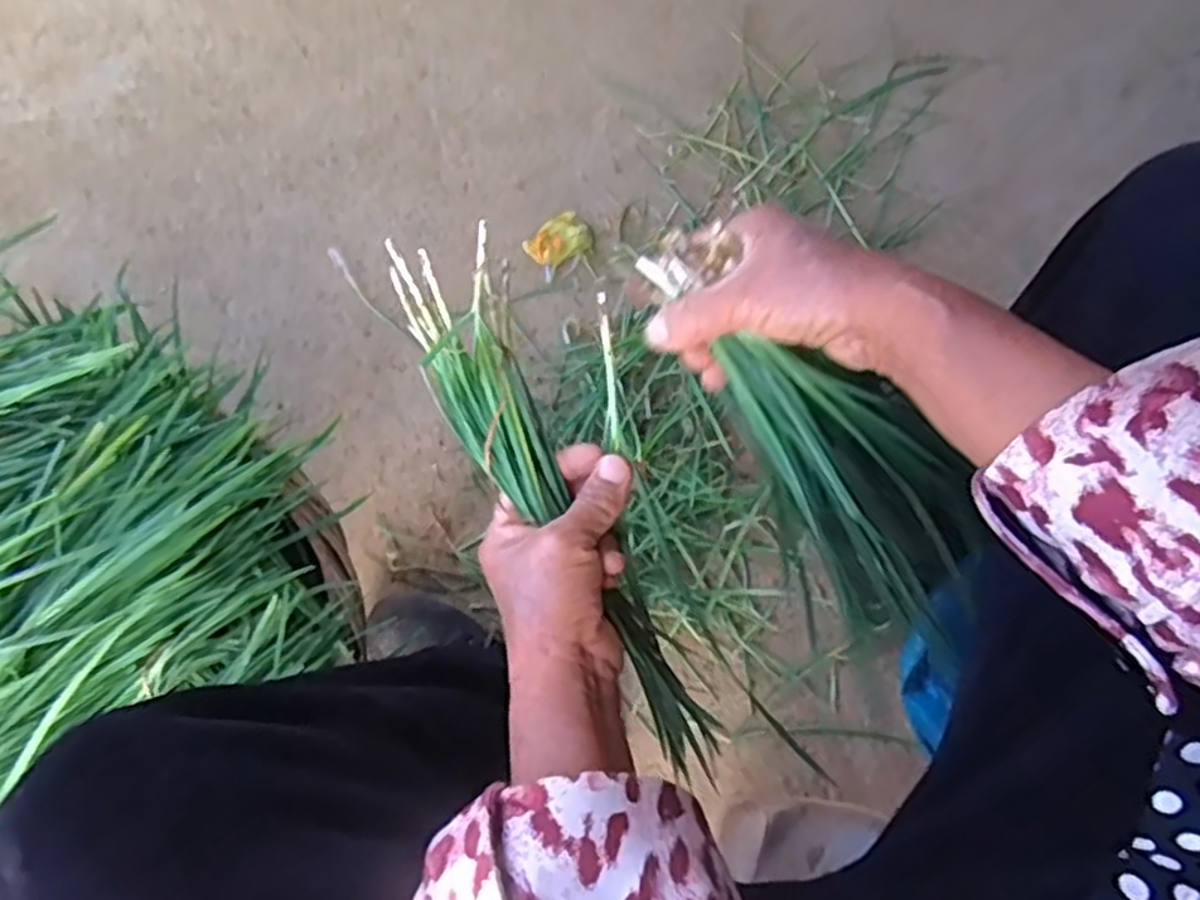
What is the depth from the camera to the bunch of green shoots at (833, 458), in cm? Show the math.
Edges: (677, 233), (916, 628)
Real size across the line of sight: about 23.4 cm
Size in pixels = sqrt((916 - 677)^2 + (628 - 233)^2) = 462 px
Focal length: about 830 px
Depth = focal length * real size / size in pixels = 830 * 23.4 / 462 = 42.0 cm
